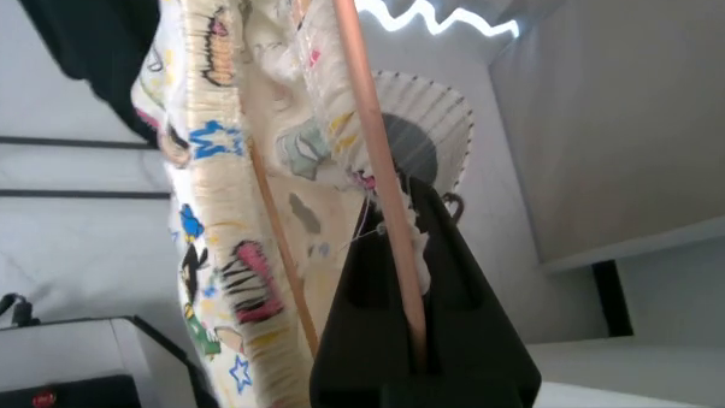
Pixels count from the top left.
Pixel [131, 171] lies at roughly 104.6 centimeters from the camera.
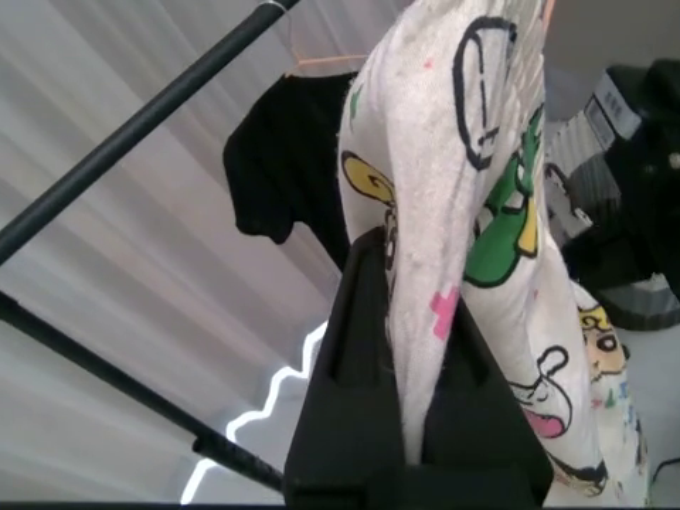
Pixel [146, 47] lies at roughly 91.3 centimeters from the camera.
